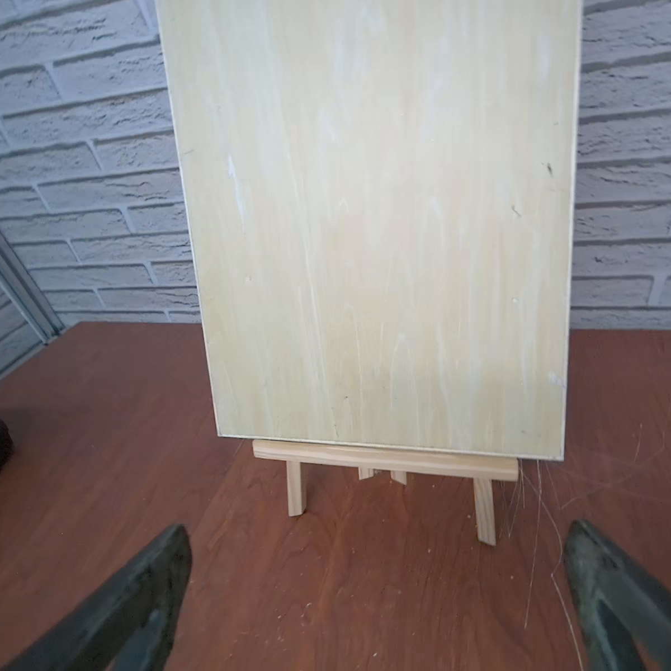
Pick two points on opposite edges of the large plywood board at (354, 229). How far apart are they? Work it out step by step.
True size ≈ 27.0 cm
Endpoints: (190, 229), (570, 229)
Size in the image = 570 − 190 = 380 px
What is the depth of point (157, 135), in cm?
51.6
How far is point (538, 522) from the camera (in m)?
0.330
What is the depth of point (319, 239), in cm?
26.9
